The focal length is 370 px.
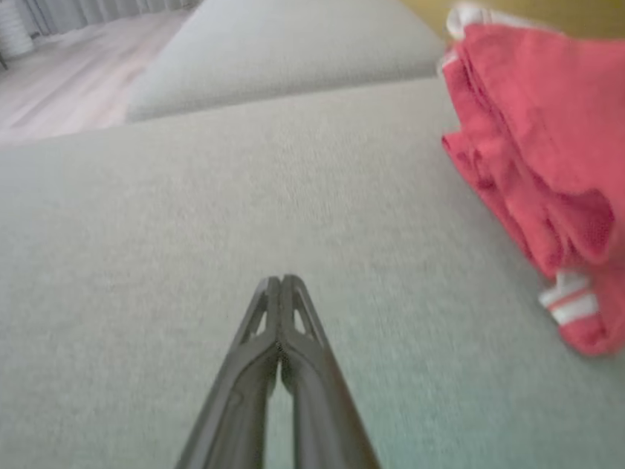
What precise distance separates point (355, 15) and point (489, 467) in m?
0.733

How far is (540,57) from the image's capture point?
0.201 meters

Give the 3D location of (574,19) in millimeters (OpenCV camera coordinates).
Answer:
(326, -267, 488)

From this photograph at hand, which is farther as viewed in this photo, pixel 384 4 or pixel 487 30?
pixel 384 4

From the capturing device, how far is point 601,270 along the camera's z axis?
0.551 ft

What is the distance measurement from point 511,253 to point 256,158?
18.9 centimetres

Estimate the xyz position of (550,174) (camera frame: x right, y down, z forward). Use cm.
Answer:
(10.0, -2.5, 16.5)

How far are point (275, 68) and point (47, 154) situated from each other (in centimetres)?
35.0

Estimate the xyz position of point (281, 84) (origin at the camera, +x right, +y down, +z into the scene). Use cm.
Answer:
(-4.8, -22.4, 55.8)

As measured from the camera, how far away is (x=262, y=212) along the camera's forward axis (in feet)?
0.798

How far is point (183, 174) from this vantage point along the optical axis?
0.285 meters

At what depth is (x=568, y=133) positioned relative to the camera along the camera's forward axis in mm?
177

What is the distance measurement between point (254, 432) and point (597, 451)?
0.149 m

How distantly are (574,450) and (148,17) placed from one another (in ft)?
12.564

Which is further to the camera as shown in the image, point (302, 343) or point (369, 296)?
point (369, 296)

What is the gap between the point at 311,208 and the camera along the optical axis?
24.3 cm

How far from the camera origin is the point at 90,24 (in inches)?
127.19

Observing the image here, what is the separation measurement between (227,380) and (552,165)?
6.60 inches

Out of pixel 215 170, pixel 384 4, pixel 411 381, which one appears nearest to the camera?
pixel 411 381

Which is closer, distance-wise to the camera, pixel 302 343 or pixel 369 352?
pixel 302 343

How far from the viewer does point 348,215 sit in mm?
236

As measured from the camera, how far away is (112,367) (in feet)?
0.557

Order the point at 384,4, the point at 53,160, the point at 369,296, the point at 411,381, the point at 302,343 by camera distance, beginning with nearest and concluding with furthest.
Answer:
the point at 302,343 < the point at 411,381 < the point at 369,296 < the point at 53,160 < the point at 384,4
